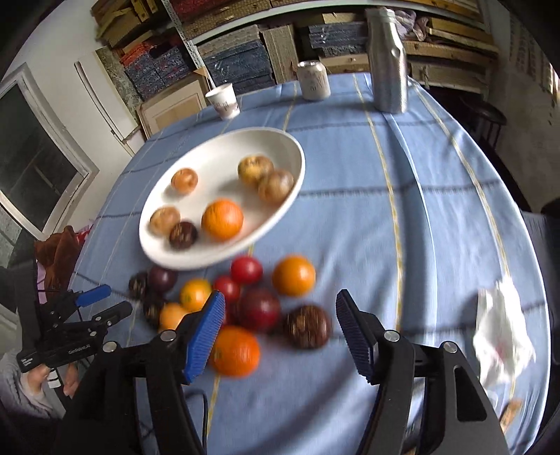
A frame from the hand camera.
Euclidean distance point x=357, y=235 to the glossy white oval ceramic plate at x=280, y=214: 0.082 metres
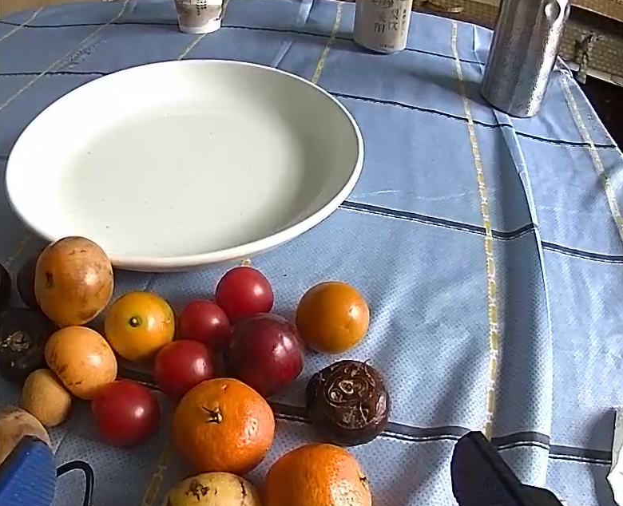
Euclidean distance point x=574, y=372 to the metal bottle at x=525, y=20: 0.343 metres
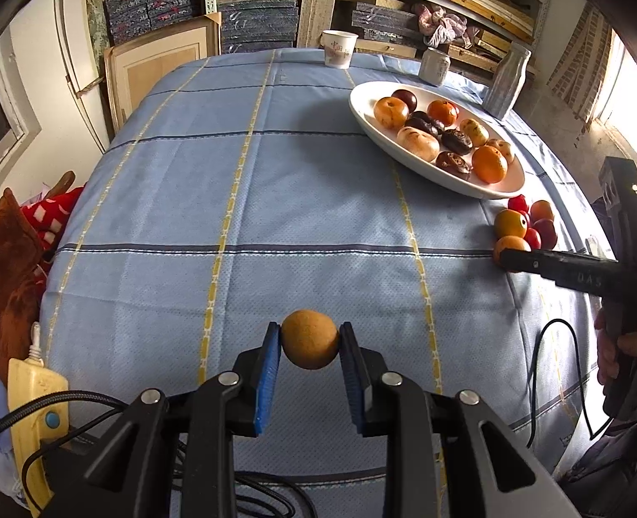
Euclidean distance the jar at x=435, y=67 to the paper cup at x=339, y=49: 0.220 metres
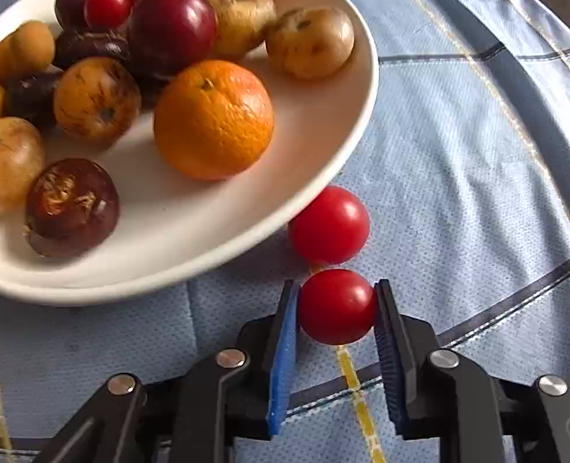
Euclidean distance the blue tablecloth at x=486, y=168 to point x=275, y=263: 0.126 metres
